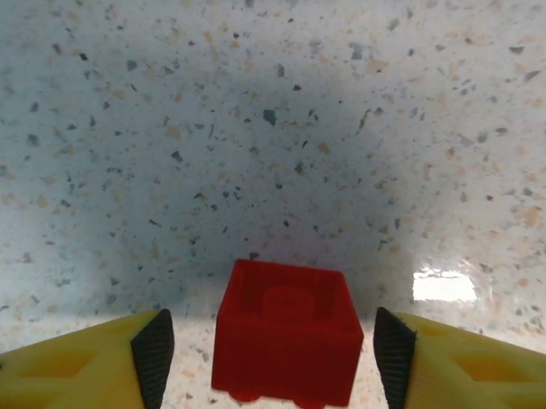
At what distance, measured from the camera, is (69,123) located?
9.6 cm

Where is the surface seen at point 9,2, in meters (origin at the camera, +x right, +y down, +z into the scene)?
(-0.068, -0.052, 0.089)

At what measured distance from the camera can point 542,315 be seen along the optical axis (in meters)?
0.10

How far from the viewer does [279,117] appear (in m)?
0.09

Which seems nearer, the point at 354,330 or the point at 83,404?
the point at 83,404

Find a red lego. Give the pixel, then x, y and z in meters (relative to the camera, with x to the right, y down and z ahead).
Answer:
[285,341], at (0.003, 0.029, 0.075)

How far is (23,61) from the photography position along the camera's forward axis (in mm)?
92

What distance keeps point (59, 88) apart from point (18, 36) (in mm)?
16

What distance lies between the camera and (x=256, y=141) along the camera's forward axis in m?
0.10

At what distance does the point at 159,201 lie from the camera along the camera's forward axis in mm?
100

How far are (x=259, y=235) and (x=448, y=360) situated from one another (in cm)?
5.5

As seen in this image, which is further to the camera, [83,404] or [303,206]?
[303,206]

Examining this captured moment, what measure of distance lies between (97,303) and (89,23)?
8.1cm

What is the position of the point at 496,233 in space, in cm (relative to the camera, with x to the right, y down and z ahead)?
(6.3, 0.8, 9.9)

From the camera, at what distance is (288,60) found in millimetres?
90

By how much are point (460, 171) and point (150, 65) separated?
0.287 ft

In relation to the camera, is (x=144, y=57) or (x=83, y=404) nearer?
(x=83, y=404)

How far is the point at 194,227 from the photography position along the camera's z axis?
102 mm
